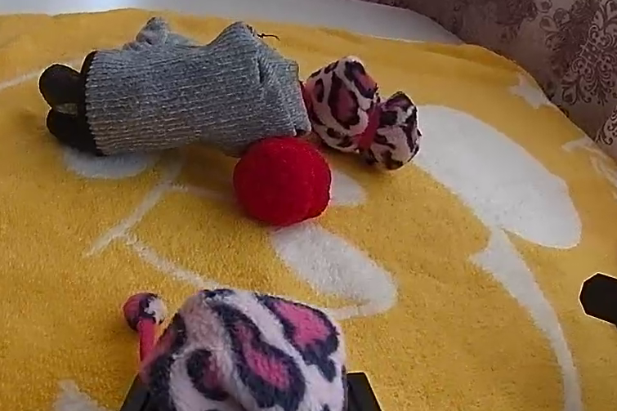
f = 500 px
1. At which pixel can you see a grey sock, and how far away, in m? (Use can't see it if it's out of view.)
column 185, row 98, 0.189 meters
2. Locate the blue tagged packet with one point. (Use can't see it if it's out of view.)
can't see it
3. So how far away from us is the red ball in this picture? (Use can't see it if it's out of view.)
Maybe 0.196 meters.
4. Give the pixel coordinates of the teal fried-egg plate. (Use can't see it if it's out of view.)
can't see it
